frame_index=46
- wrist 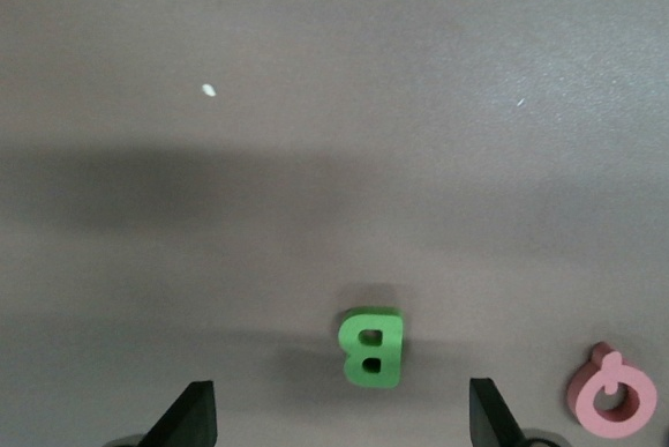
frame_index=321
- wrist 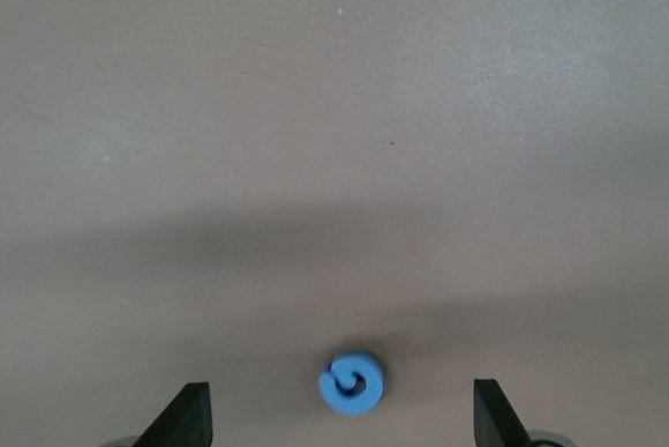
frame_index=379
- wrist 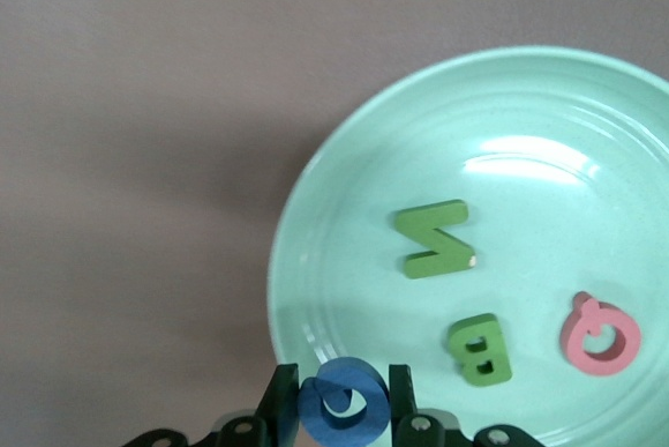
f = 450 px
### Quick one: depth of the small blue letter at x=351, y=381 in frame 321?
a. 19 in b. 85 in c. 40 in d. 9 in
d.

